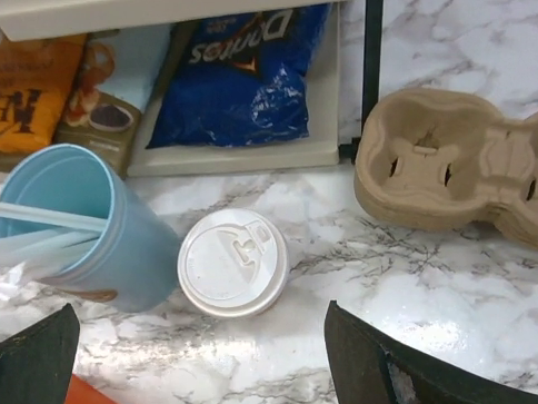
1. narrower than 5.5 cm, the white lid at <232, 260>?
No
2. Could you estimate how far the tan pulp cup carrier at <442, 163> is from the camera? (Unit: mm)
About 375 mm
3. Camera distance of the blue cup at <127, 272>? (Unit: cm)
About 35.9 cm
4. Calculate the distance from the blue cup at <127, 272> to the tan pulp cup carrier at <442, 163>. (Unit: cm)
About 28.6 cm
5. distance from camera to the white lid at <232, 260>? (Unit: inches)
About 13.3 in
